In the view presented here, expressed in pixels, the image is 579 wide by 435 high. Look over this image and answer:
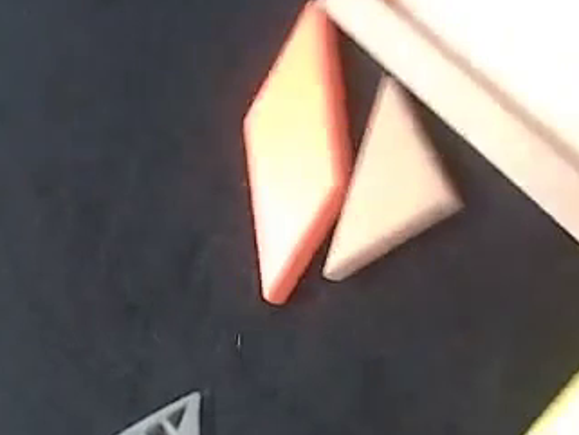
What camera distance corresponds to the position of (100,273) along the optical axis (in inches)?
10.03

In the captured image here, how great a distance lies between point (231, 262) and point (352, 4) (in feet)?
0.24

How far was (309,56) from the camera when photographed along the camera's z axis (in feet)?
0.69

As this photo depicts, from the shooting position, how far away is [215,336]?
225 mm

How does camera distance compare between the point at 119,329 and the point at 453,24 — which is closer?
the point at 453,24

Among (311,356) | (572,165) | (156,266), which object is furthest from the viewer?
(156,266)

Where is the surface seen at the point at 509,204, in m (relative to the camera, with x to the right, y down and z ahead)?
(0.048, -0.003, 0.183)

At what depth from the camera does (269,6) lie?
0.23 metres

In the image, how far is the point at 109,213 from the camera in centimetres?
25.5

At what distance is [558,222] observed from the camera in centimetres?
17.0

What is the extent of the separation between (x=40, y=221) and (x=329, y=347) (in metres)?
0.12

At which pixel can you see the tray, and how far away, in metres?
(502, 123), 0.180 metres

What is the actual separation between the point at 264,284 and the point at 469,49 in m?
0.07

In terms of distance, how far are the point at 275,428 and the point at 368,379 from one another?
3.1 cm

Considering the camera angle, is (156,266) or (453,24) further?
(156,266)

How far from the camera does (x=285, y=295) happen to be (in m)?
0.21

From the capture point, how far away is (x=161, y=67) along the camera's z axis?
0.25 m

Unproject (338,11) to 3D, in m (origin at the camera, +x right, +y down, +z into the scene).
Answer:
(0.012, -0.050, 0.206)
